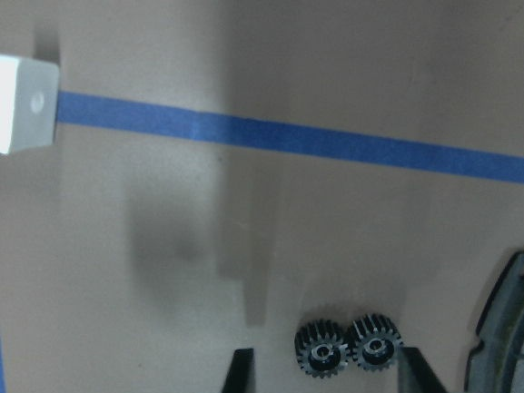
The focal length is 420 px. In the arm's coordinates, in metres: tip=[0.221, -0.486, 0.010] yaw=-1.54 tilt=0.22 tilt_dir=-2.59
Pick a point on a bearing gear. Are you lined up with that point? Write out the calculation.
Bearing gear: pixel (320, 340)
Spot straight below the gripper: (320, 352)
Error right in the picture ≈ -0.001 m
Error up in the picture ≈ 0.007 m
Picture right, in the arm's axes = (cos(yaw), sin(yaw)) = (cos(-1.54), sin(-1.54)) = (0.031, -1.000)
Picture up, in the arm's axes = (-sin(yaw), cos(yaw)) = (1.000, 0.031)
Move = error right * picture right + error up * picture up = -0.001 * (0.031, -1.000) + 0.007 * (1.000, 0.031) = (0.007, 0.001) m
New position = tip + move = (0.221, -0.486) + (0.007, 0.001) = (0.228, -0.485) m
Distance to move = sqrt(0.007^2 + 0.001^2) = 0.007 m
Lined up (within 0.02 m)? 0.007 < 0.02, so yes
